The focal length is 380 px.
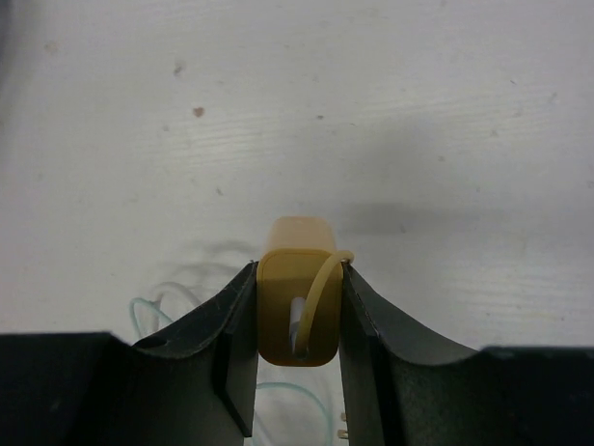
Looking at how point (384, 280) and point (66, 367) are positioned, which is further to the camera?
point (384, 280)

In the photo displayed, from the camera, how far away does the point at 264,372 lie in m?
0.24

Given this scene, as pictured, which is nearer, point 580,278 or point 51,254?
point 580,278

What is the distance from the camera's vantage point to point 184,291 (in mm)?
248

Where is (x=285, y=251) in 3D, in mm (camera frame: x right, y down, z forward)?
(-3, 9, 117)

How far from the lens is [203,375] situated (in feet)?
0.20

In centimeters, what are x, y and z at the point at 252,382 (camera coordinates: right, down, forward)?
(-1.3, 4.8, 11.3)

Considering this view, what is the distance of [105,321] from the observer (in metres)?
0.27

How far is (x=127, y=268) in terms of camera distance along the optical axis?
0.26 meters

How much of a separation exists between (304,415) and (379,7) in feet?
0.79

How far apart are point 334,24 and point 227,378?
183 millimetres

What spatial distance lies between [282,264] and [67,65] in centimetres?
21.8

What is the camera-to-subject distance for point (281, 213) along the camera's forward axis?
0.727ft

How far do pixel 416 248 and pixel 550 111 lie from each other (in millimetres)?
92

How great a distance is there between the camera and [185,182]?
0.766ft

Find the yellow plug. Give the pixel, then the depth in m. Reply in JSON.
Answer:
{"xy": [297, 317], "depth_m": 0.115}

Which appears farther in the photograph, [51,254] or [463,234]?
[51,254]

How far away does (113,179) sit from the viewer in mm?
246
